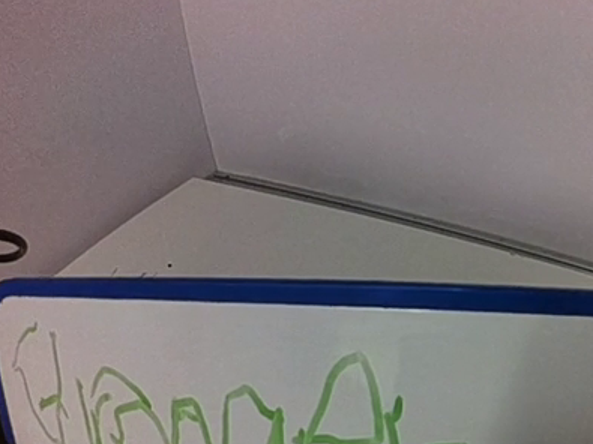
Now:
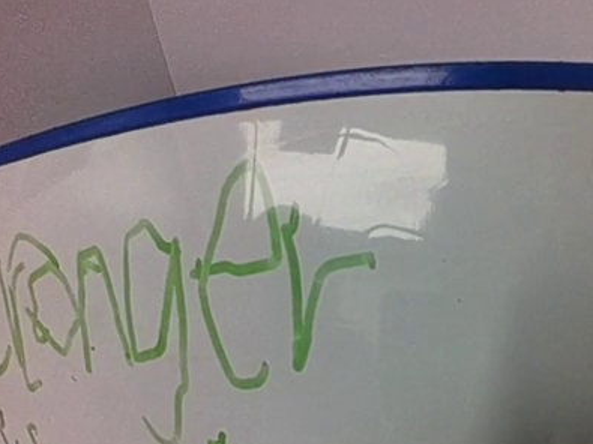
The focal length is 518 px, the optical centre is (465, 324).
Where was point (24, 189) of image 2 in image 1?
[112, 328]
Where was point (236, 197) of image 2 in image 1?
[342, 383]
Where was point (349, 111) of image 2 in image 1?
[454, 324]
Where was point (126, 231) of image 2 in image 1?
[227, 392]
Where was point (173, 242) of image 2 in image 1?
[276, 411]
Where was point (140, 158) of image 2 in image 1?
[243, 330]
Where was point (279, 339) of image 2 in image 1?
out of view
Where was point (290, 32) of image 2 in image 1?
[328, 100]
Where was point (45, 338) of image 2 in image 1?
out of view
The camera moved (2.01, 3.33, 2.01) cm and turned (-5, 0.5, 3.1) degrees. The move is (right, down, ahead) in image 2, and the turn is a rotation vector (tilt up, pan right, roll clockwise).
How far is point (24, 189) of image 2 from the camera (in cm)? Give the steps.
Same point in image 1: (112, 328)
Lens distortion: too large to triangulate
Estimated depth ≈ 10.5 cm
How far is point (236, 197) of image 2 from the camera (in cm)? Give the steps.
Same point in image 1: (342, 383)
Lens distortion: too large to triangulate
Estimated depth ≈ 10.5 cm
